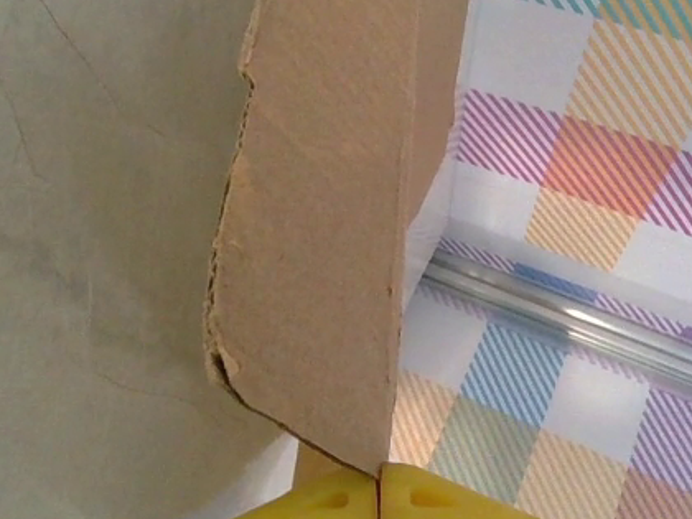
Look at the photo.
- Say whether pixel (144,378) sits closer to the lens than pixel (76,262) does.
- No
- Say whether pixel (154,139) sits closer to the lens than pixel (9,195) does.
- No
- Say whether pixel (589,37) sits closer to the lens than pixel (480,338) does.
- Yes
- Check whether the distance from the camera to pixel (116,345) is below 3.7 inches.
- No
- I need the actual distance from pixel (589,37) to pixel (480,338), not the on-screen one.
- Around 13.9 inches, point to point.
